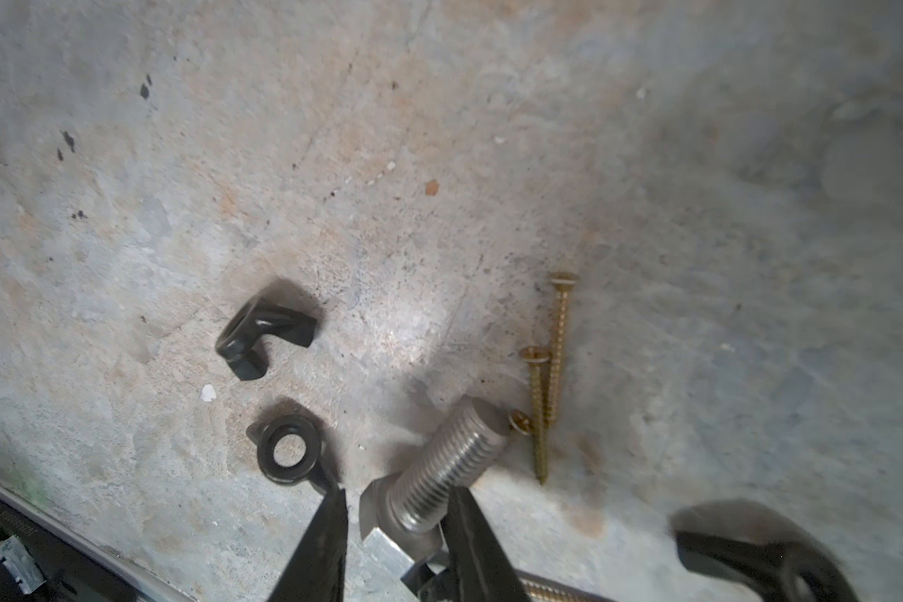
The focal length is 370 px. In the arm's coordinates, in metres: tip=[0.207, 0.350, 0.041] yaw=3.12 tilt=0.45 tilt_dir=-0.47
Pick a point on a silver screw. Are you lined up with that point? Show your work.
Silver screw: at (450, 452)
Where the gripper would land: (408, 479)
Gap right in the image ≈ 0.011 m
Gap up in the image ≈ 0.010 m
Image right, in the arm's axes = (cos(yaw), sin(yaw)) = (cos(3.12), sin(3.12)) = (-1.000, 0.022)
Image up, in the arm's axes = (-sin(yaw), cos(yaw)) = (-0.022, -1.000)
Move = gap right × image right + gap up × image up = 0.011 × (-1.000, 0.022) + 0.010 × (-0.022, -1.000) = (-0.011, -0.010) m
Goal = tip + move = (0.207, 0.350) + (-0.011, -0.010) = (0.196, 0.340) m
Distance to move = √((-0.011)² + (-0.010)²) = 0.015 m
Lined up (within 0.02 m)? 0.015 < 0.02, so yes
